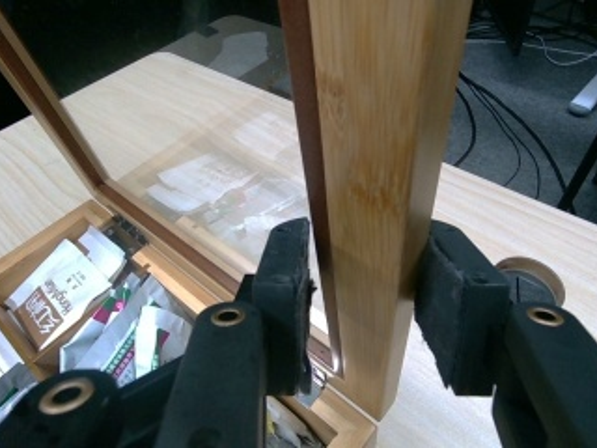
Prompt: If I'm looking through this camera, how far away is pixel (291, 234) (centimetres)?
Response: approx. 9.5 cm

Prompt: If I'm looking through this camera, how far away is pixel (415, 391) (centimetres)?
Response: approx. 24.1 cm

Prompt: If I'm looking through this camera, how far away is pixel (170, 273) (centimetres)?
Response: approx. 22.8 cm

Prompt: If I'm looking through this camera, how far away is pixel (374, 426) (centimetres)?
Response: approx. 16.4 cm

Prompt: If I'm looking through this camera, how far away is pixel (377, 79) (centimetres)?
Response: approx. 5.9 cm

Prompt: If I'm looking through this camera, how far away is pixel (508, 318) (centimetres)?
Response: approx. 6.9 cm

